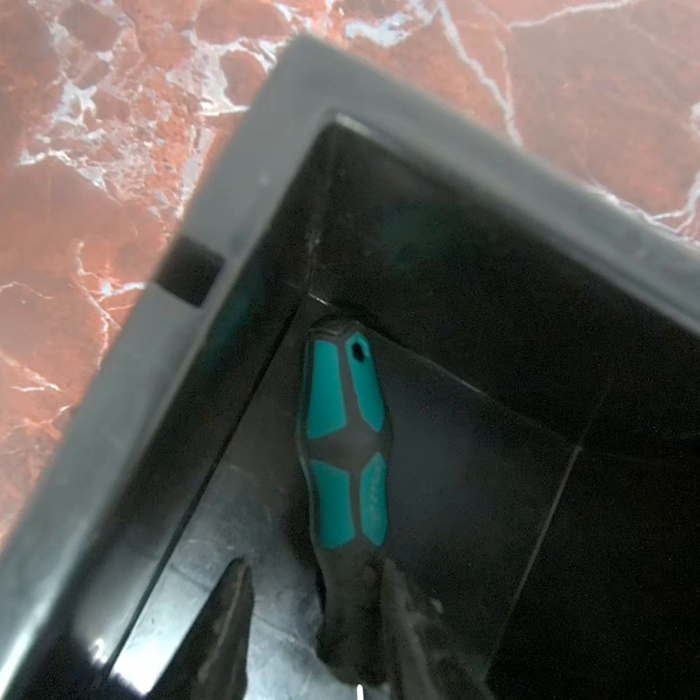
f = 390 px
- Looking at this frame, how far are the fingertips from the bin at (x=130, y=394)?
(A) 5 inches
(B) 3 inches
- (B)
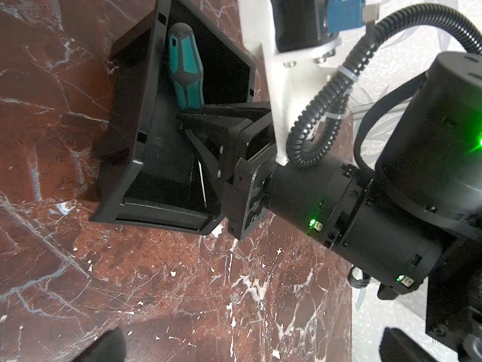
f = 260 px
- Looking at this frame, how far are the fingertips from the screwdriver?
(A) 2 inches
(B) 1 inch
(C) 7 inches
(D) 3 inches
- (C)
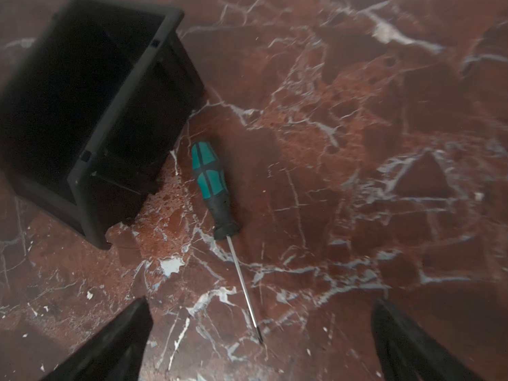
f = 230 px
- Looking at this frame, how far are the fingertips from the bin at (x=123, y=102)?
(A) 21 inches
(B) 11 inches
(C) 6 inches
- (C)
